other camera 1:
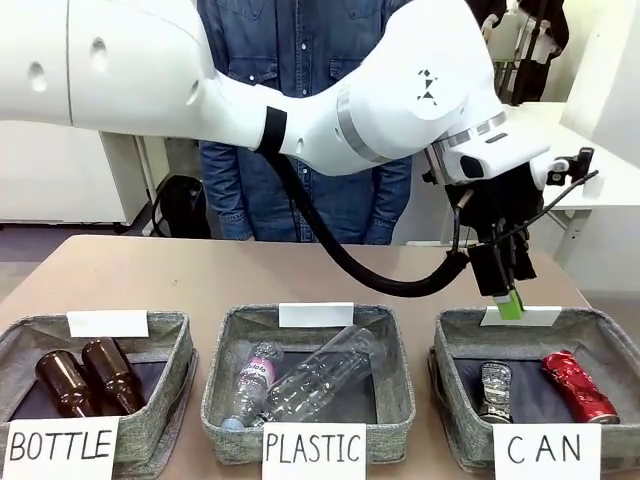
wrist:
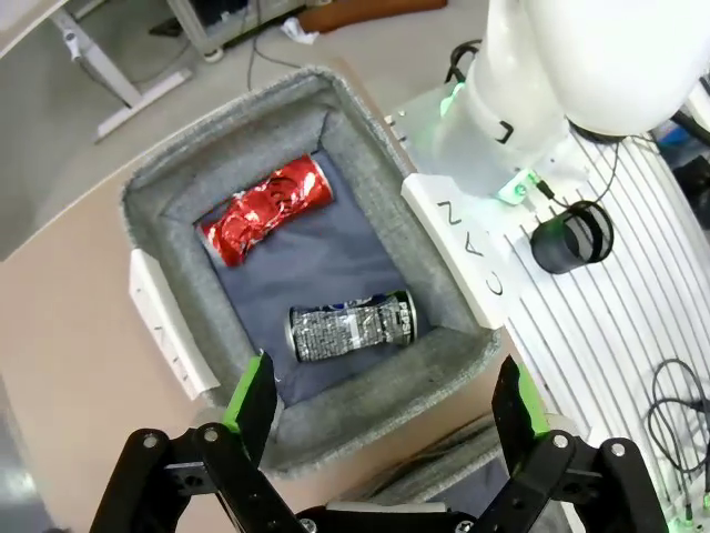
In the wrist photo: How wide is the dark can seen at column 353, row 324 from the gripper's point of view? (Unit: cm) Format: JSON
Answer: {"value_cm": 3.9}
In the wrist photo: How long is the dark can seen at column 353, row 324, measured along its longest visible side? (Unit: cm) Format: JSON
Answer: {"value_cm": 11.6}
